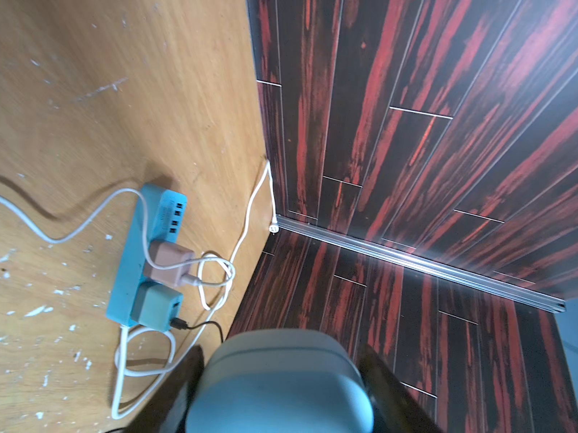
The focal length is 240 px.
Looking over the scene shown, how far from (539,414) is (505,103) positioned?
0.809 metres

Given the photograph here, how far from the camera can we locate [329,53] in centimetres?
43.1

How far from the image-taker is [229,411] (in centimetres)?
6.6

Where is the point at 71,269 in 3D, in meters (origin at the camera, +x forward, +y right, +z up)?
(0.220, -0.209, -0.048)

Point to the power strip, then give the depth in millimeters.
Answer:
(129, 270), 270 millimeters

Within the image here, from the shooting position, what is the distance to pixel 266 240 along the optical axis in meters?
0.877

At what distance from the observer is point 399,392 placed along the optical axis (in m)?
0.071

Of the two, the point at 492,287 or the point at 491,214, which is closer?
the point at 491,214

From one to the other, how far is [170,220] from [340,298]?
673mm

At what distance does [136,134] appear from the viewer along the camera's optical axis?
0.256 meters

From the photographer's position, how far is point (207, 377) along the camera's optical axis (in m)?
0.071

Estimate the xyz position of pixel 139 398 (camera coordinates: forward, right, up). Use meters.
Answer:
(0.371, -0.239, -0.272)

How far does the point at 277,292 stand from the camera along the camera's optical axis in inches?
32.63

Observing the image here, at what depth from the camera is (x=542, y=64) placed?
0.360 m

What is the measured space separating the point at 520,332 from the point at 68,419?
1.123 metres

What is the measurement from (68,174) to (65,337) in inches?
6.11

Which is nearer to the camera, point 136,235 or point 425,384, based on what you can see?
point 136,235

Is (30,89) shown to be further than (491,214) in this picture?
No
